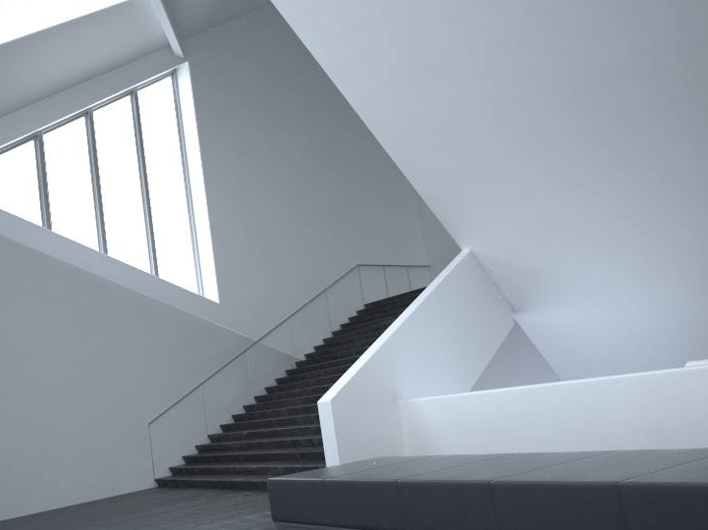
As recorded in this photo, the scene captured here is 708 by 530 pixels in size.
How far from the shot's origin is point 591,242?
14408 millimetres

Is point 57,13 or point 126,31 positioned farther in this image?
point 126,31

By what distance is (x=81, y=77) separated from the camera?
702 inches

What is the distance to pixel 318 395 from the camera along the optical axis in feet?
55.5

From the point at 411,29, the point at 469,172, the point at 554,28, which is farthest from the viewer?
the point at 469,172

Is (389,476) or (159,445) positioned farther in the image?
(159,445)

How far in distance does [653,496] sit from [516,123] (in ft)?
26.5

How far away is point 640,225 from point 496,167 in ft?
7.70

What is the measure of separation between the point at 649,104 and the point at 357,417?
573 cm

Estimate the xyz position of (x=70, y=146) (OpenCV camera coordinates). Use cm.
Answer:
(-603, -252, 1821)

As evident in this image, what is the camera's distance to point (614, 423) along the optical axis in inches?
402

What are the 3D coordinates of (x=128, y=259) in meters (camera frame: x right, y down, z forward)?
(-4.93, -0.12, 18.77)

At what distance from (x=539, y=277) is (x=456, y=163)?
10.9 ft

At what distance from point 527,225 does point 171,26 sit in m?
8.98

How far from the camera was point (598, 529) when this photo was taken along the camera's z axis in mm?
5630

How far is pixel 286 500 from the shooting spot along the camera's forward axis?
8876mm

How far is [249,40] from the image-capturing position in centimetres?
2235

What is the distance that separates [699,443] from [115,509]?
9.05 metres

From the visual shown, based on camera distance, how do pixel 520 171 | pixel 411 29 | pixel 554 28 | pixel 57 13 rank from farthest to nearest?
pixel 57 13 → pixel 520 171 → pixel 411 29 → pixel 554 28

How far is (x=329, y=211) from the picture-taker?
76.7 feet

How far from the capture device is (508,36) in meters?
11.0

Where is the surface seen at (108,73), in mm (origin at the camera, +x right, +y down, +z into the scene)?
(-5332, -4171, 18619)

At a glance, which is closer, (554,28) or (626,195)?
(554,28)
